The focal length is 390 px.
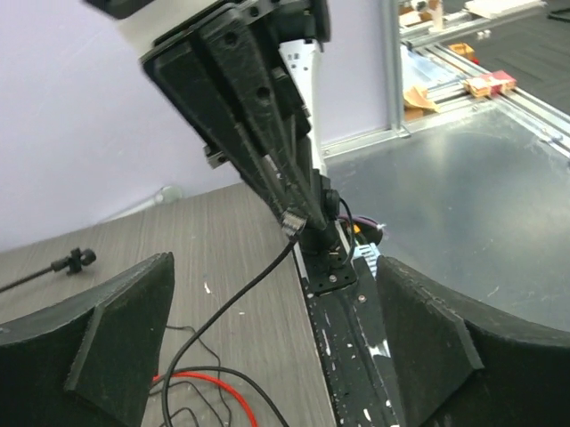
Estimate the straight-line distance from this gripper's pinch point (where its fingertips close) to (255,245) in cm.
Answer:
54.7

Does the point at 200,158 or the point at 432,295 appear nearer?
the point at 432,295

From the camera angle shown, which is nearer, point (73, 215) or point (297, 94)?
point (297, 94)

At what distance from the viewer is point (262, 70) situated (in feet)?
0.67

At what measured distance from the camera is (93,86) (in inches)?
28.63

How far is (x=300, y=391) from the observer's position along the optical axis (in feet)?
1.54

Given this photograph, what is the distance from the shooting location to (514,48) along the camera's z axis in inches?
117.37

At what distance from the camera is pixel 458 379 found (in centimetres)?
8.0

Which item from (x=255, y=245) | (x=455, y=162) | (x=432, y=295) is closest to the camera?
(x=432, y=295)

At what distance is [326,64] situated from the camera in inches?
30.50

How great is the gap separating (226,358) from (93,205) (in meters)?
0.55

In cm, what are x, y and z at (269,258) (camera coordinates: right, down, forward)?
(-2.7, 7.7, 66.1)

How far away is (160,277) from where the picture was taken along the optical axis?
5.13 inches

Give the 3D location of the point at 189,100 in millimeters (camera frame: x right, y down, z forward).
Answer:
(-52, -61, 207)

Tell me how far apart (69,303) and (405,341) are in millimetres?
92

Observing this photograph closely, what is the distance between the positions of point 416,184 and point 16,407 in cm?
72.1

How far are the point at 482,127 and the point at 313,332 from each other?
1.896 feet

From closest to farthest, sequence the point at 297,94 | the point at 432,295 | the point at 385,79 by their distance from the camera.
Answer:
the point at 432,295
the point at 297,94
the point at 385,79

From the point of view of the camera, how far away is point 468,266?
1.814 ft

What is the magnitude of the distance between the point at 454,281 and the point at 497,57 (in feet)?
9.95

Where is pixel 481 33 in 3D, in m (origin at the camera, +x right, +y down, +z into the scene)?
(0.612, -0.562, 1.199)

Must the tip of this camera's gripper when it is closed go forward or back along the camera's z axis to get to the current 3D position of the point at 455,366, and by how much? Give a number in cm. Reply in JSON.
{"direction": "back", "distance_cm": 6.8}

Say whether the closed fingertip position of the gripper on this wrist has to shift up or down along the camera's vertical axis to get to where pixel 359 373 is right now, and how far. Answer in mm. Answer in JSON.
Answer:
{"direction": "down", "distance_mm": 177}

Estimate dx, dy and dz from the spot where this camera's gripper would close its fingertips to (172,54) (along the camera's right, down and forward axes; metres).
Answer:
(-0.054, -0.101, 0.048)

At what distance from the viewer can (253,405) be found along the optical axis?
0.47 meters

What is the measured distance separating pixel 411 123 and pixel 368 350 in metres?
0.57

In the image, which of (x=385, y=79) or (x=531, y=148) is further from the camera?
(x=385, y=79)
